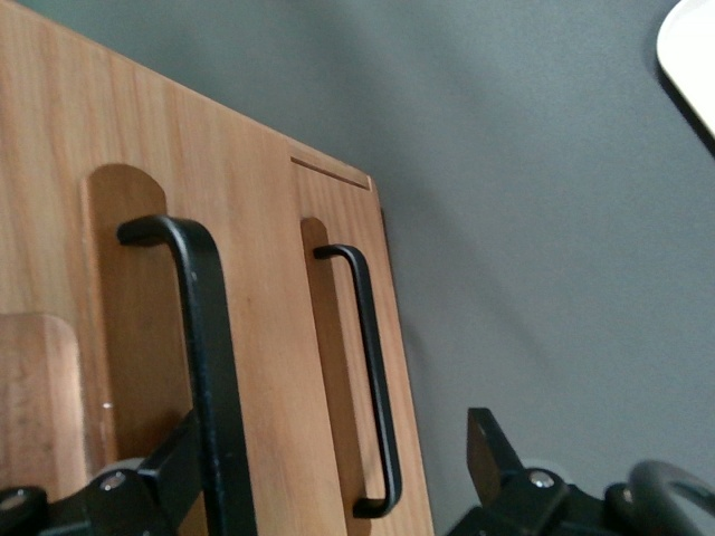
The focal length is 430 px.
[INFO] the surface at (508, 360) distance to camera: 34.4 centimeters
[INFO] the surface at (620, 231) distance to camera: 31.0 centimeters
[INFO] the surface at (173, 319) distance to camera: 16.3 centimeters
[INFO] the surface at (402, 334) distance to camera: 38.5 centimeters
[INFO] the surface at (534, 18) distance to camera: 33.6 centimeters
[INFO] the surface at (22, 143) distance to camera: 13.5 centimeters
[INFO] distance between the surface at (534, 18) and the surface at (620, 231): 18.0 centimeters
